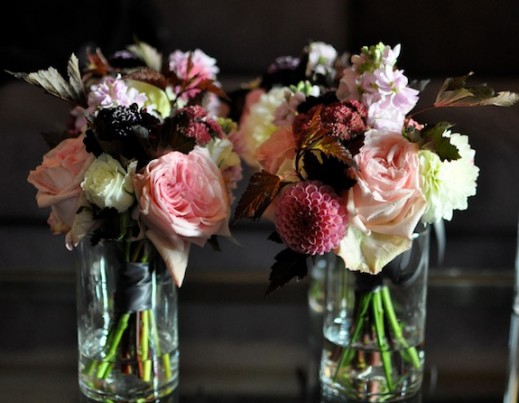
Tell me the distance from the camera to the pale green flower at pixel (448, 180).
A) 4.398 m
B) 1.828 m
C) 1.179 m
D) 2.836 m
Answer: C
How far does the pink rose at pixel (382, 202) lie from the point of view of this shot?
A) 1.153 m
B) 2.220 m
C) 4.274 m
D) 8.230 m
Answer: A
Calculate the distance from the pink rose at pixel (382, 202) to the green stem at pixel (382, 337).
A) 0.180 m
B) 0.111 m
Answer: A
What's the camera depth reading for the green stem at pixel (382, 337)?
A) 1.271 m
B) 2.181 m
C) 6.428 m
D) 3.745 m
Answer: A
